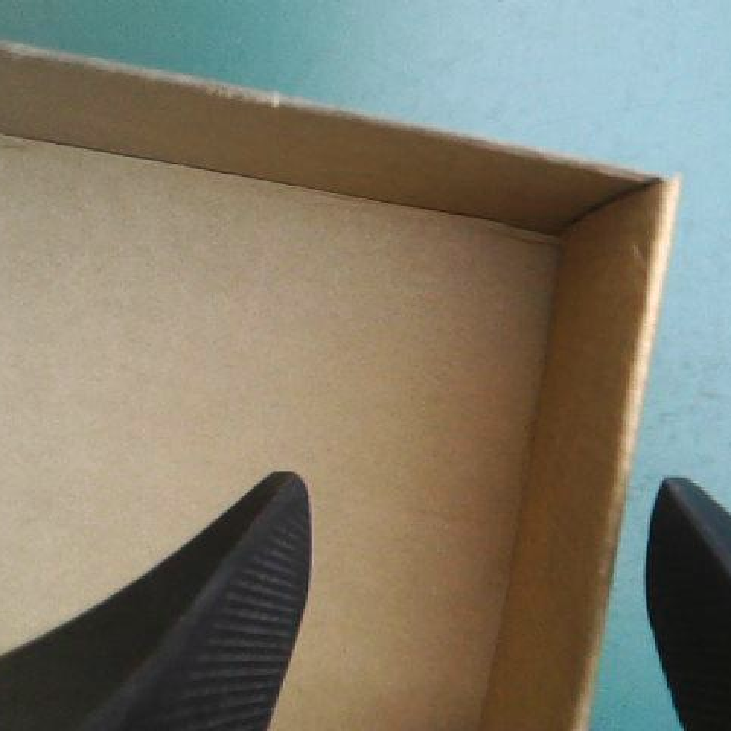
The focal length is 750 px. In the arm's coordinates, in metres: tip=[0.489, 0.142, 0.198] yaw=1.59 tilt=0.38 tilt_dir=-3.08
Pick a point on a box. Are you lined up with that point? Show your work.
Box: pixel (245, 285)
Where the gripper would land: (480, 439)
Offset right in the image ≈ -0.073 m
Offset up in the image ≈ 0.045 m
Image right, in the arm's axes = (cos(yaw), sin(yaw)) = (cos(1.59), sin(1.59)) = (-0.019, 1.000)
Image up, in the arm's axes = (-sin(yaw), cos(yaw)) = (-1.000, -0.019)
Move = offset right × image right + offset up × image up = -0.073 × (-0.019, 1.000) + 0.045 × (-1.000, -0.019) = (-0.044, -0.074) m
Goal = tip + move = (0.489, 0.142) + (-0.044, -0.074) = (0.445, 0.068) m
Distance to move = √((-0.044)² + (-0.074)²) = 0.086 m
Lined up (within 0.02 m)? 0.086 ≥ 0.02, so no
